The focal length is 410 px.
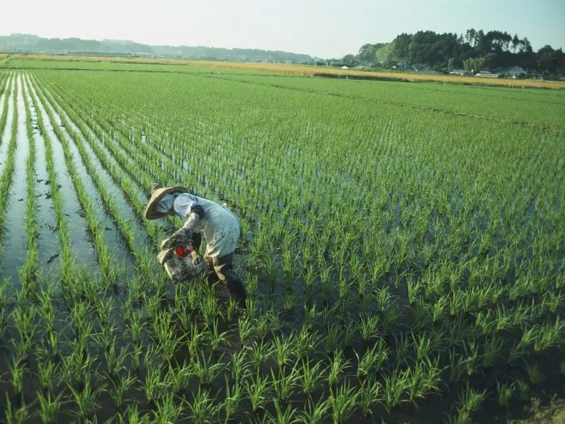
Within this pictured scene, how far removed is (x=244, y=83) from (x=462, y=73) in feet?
106

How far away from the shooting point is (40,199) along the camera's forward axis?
17.5 ft

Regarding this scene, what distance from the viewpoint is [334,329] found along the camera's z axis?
300 cm

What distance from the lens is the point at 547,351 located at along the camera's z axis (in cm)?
311

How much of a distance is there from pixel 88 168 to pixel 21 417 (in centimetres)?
541

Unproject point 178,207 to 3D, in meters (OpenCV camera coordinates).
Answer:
(-0.83, -0.04, 3.20)

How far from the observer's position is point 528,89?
102 ft

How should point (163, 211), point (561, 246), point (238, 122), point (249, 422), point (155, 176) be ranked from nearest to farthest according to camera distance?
point (249, 422) < point (163, 211) < point (561, 246) < point (155, 176) < point (238, 122)

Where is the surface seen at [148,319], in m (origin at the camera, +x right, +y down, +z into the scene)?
(-1.04, 0.84, 3.11)

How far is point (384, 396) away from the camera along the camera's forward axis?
2.54m

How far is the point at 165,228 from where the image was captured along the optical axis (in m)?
4.66

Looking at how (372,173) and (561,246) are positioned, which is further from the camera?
(372,173)

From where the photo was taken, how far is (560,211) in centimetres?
571

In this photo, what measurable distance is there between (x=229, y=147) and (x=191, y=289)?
5.73 meters

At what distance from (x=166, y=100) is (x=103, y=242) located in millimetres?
13475

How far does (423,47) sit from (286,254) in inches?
2552

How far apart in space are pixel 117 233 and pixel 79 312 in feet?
5.92

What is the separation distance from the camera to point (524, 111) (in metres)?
18.0

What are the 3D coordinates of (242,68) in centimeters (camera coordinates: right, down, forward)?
(-505, -1772, 5032)

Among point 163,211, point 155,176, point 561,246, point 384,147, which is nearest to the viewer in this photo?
point 163,211

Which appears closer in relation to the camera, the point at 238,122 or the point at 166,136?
the point at 166,136

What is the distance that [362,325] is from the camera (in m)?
3.21

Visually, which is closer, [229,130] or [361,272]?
[361,272]
